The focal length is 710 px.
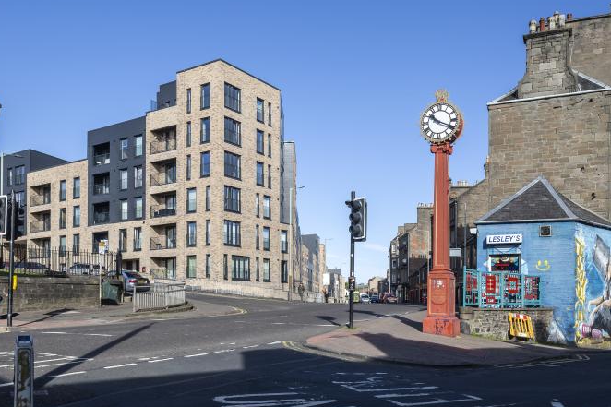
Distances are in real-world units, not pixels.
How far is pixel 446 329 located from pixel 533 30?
15533mm

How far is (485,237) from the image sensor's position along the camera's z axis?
25.7m

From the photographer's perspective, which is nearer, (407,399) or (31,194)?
(407,399)

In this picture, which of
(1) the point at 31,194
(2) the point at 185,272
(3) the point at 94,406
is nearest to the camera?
(3) the point at 94,406

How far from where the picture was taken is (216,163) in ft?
198

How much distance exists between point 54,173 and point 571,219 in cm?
6362

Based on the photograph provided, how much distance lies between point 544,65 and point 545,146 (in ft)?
12.6

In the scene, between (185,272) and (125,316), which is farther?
(185,272)

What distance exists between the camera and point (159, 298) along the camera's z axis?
31.1 m

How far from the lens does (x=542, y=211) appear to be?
25.1 metres

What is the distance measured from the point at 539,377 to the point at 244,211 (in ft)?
166

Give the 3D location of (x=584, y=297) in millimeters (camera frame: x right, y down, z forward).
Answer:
(9664, 3259, 24351)

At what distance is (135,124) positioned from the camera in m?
67.7

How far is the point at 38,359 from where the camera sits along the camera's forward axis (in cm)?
1377

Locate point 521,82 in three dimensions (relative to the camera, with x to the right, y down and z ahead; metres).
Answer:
(9.34, -5.22, 30.27)

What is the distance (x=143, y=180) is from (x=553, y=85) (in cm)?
4496

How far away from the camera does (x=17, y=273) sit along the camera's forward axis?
106 feet

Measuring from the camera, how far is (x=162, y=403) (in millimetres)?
9538

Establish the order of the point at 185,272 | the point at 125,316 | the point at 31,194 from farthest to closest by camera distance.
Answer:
the point at 31,194 > the point at 185,272 > the point at 125,316

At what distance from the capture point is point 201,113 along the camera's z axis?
61547 millimetres

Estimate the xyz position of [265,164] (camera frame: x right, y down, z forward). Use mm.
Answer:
(-3795, -3668, 66836)

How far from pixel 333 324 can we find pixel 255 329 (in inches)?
157

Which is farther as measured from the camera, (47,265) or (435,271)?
(47,265)
